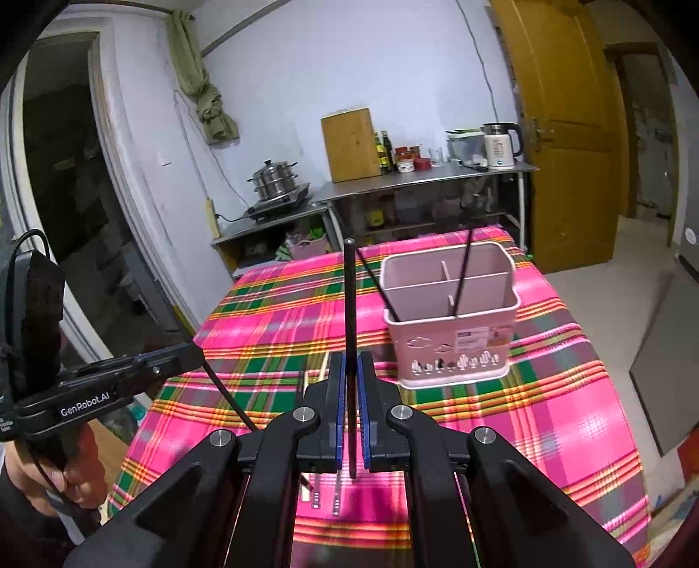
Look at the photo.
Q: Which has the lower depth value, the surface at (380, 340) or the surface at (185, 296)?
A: The surface at (380, 340)
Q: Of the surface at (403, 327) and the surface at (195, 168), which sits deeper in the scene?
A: The surface at (195, 168)
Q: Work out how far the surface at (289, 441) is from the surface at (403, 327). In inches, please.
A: 8.5 inches
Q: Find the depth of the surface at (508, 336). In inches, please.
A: 10.1 inches
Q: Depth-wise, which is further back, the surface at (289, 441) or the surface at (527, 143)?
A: The surface at (527, 143)
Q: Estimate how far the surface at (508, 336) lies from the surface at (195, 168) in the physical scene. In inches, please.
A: 66.7 inches
